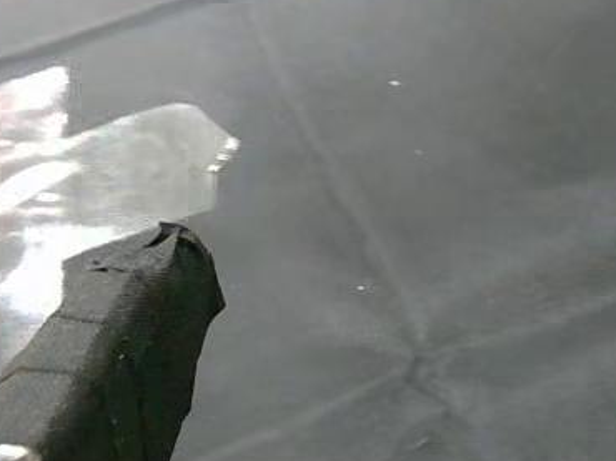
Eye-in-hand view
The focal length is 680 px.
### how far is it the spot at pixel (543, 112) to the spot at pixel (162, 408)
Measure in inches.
It comes to 6.7in.

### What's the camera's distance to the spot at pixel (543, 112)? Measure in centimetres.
Depth: 21.4cm.

